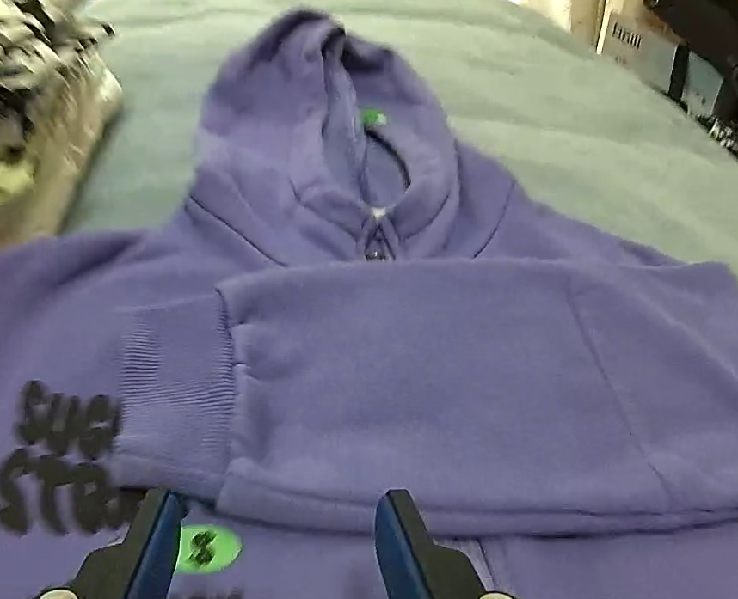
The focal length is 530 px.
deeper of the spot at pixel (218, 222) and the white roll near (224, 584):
white roll not visible
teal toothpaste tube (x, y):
not in the image
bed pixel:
(574, 149)
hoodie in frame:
YES
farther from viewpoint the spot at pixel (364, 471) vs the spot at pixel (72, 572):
the spot at pixel (364, 471)
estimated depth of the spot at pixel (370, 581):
166 millimetres
